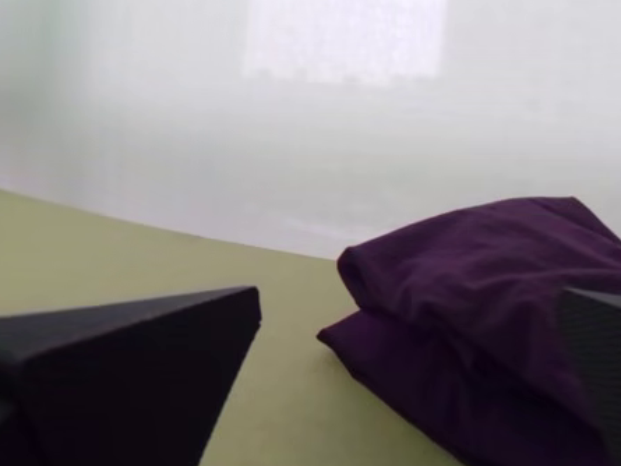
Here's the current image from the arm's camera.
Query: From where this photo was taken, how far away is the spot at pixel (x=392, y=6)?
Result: 0.603 metres
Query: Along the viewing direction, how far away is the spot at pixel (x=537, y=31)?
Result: 0.548 metres
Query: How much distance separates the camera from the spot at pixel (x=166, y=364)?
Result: 0.078 metres
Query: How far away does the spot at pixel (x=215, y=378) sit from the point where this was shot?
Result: 0.094 metres
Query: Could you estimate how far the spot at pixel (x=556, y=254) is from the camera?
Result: 0.268 metres
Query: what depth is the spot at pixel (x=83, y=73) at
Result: 0.796 metres
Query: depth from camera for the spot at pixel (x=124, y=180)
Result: 0.814 metres
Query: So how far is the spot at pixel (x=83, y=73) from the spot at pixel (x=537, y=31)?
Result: 0.780 metres
